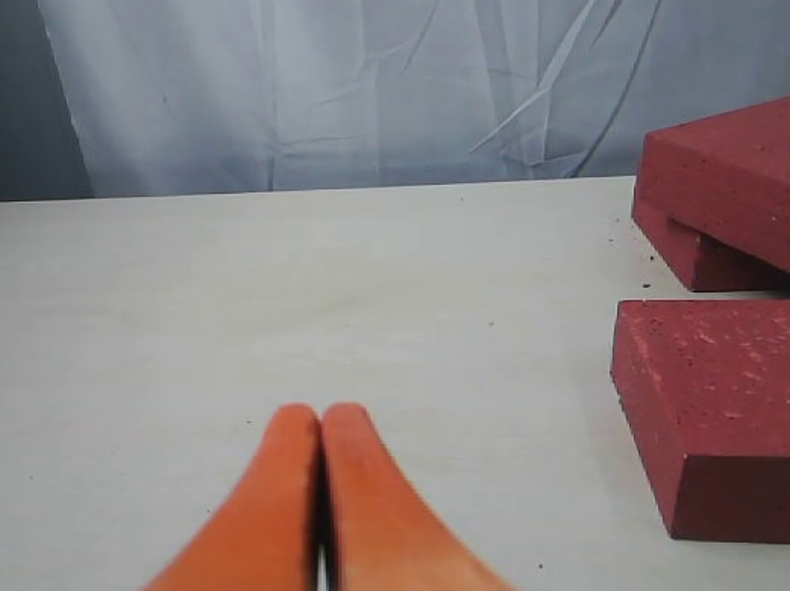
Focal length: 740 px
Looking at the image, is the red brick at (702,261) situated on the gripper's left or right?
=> Right.
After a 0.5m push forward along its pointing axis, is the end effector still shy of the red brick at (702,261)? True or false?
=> False.
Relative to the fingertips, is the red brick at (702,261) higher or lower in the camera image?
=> Higher.
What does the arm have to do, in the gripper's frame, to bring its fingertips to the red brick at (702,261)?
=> 0.251m to the right, then 0.097m down, then 0.356m forward.
